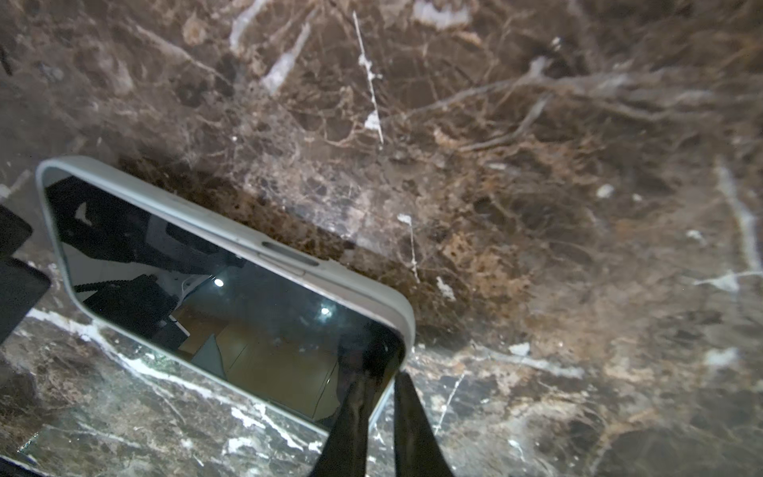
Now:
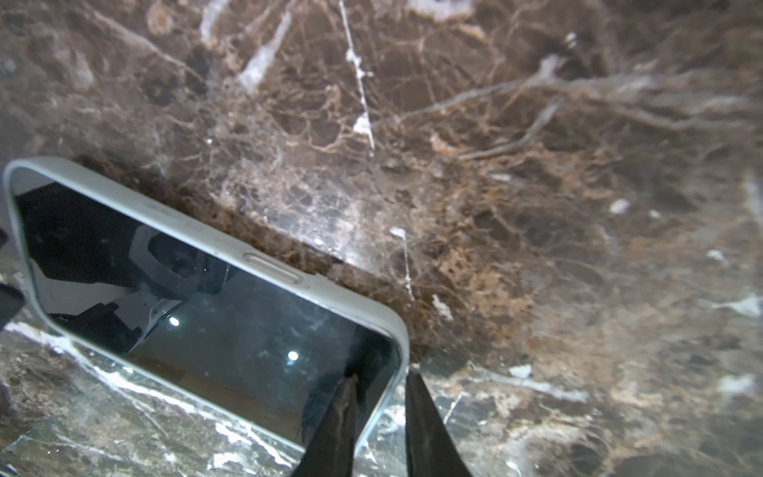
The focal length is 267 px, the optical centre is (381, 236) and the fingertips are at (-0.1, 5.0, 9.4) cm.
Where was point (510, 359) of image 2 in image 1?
[509, 337]
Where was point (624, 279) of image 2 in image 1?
[612, 259]
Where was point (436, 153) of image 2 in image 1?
[439, 146]
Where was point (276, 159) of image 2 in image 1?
[294, 154]
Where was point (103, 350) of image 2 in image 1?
[130, 335]
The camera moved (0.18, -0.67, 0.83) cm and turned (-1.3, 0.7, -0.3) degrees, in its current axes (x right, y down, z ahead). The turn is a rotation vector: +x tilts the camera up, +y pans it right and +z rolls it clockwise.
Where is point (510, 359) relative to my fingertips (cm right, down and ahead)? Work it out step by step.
In image 1: (509, 337)
Lens distortion: small
With the camera's turn undone = (509, 337) rotated by (1.3, -0.7, 0.3) degrees = (503, 330)
Parallax in y = 330 - 359 = -29 px
Pixels from centre = 330 - 236 = 94 px
Depth = (focal length * move down - pixels from centre * move ahead) / parallax = (267 * (-0.67) - 94 * 0.83) / (-29) = (-178.89 - 78.02) / (-29) = -256.91 / (-29) = 8.9 cm
Right of the camera: about 4.3 cm
Down from the camera: about 3.8 cm
From the fingertips = (right, down, depth) - fingertips = (4.3, 3.8, 8.9) - (-0.1, 5.0, 9.4) = (4.4, -1.2, -0.5) cm
Between the fingers? maybe
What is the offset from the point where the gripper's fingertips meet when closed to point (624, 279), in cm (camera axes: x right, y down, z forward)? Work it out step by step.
In image 1: (612, 259)
Lens distortion: small
With the camera's turn undone = (612, 259) rotated by (1.3, -0.7, 0.3) degrees = (606, 254)
Parallax in y = 254 - 279 = -25 px
Pixels from centre = 254 - 236 = 18 px
Depth = (focal length * move down - pixels from centre * move ahead) / parallax = (267 * (-0.67) - 18 * 0.83) / (-25) = (-178.89 - 14.94) / (-25) = -193.83 / (-25) = 7.8 cm
Right of the camera = (x - centre x) * depth / focal length = (624 - 381) * 7.8 / 267 = 7.1 cm
Down from the camera = (y - centre y) * depth / focal length = (279 - 236) * 7.8 / 267 = 1.3 cm
From the fingertips = (right, down, depth) - fingertips = (7.1, 1.3, 7.8) - (-0.1, 5.0, 9.4) = (7.2, -3.7, -1.6) cm
Between the fingers? no
